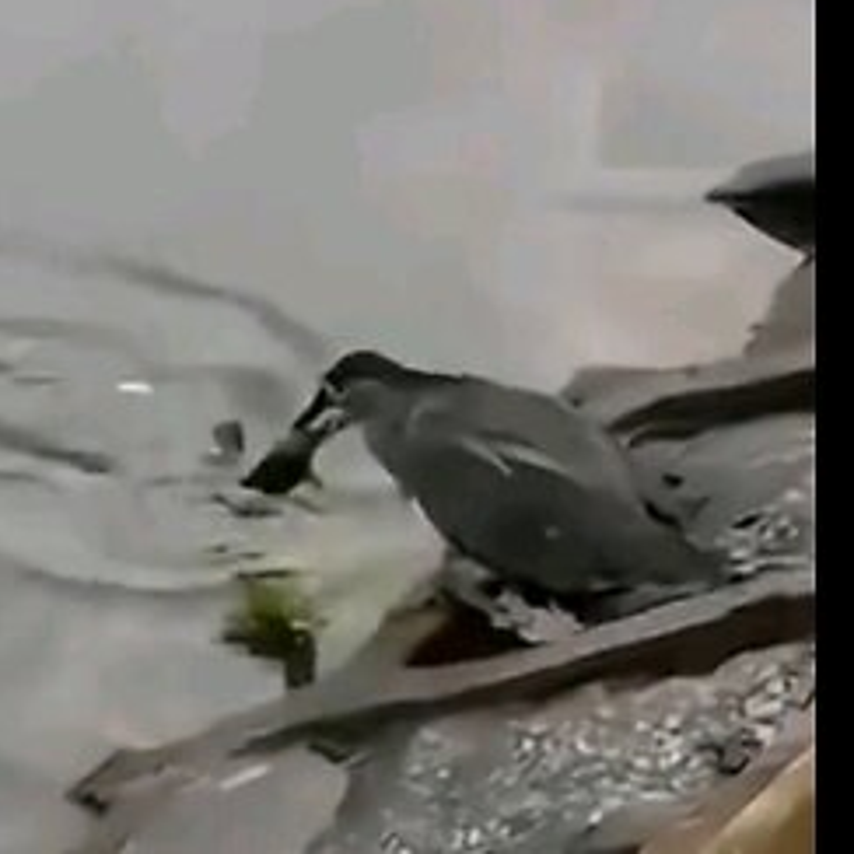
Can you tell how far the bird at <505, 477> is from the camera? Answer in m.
3.15
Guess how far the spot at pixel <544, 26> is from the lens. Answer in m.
3.16
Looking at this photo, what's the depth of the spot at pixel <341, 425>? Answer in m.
3.16
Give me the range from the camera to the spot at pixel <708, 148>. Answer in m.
3.16
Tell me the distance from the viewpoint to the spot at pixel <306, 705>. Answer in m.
3.15
